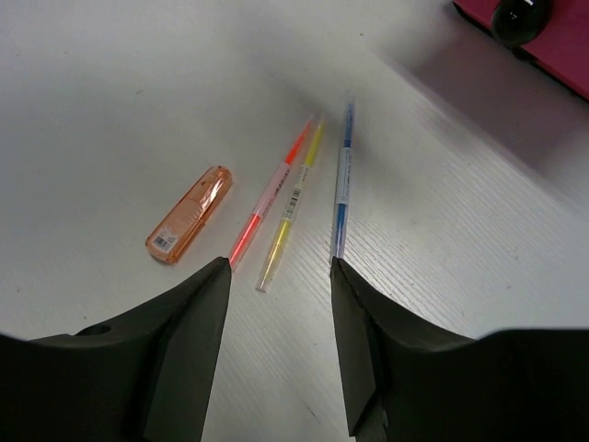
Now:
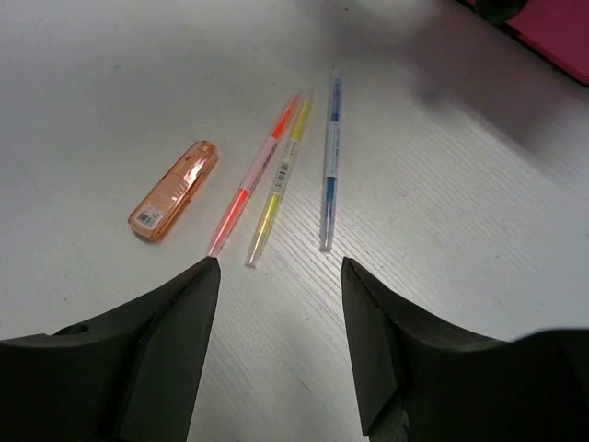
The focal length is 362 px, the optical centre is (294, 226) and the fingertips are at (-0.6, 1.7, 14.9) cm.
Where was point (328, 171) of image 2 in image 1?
[339, 198]
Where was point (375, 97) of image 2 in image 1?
[389, 122]
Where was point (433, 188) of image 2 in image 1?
[444, 216]
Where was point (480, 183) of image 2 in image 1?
[493, 211]
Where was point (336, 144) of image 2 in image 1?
[347, 170]
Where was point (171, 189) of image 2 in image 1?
[186, 213]
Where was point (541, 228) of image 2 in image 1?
[555, 259]
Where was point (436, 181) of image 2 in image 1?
[448, 209]
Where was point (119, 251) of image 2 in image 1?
[136, 273]
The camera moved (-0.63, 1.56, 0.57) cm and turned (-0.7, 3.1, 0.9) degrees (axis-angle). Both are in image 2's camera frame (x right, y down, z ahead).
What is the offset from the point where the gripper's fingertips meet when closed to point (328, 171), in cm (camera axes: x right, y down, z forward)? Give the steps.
Same point in image 1: (339, 198)
Lens distortion: small
Without the rotation = (339, 198) rotated by (0.7, -3.1, -0.9) degrees = (319, 193)
Parallax in y = 193 - 171 = 22 px
Pixels from centre = 193 - 226 = -33 px
Depth = (focal length · move down - pixels from centre · move ahead) / parallax = (362 · 1.56 - (-33) · 0.57) / 22 = (564.72 - (-18.81)) / 22 = 583.53 / 22 = 26.5 cm
Right of the camera = (x - centre x) · depth / focal length = (328 - 294) · 26.5 / 362 = 2.5 cm
Down from the camera = (y - centre y) · depth / focal length = (171 - 226) · 26.5 / 362 = -4.0 cm
Offset = (right, down, depth) - fingertips = (2.5, -4.0, 26.5) - (-0.6, 1.7, 14.9) = (3.1, -5.7, 11.6) cm
Between the fingers? no
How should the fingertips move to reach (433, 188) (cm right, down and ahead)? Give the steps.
Same point in image 1: (444, 216)
Lens distortion: small
Without the rotation = (444, 216) rotated by (0.7, -3.1, -0.9) degrees = (421, 210)
Parallax in y = 210 - 188 = 22 px
Pixels from centre = 210 - 226 = -16 px
Depth = (focal length · move down - pixels from centre · move ahead) / parallax = (362 · 1.56 - (-16) · 0.57) / 22 = (564.72 - (-9.12)) / 22 = 573.84 / 22 = 26.1 cm
Right of the camera = (x - centre x) · depth / focal length = (433 - 294) · 26.1 / 362 = 10.0 cm
Down from the camera = (y - centre y) · depth / focal length = (188 - 226) · 26.1 / 362 = -2.7 cm
Offset = (right, down, depth) - fingertips = (10.0, -2.7, 26.1) - (-0.6, 1.7, 14.9) = (10.6, -4.4, 11.2) cm
Between the fingers? no
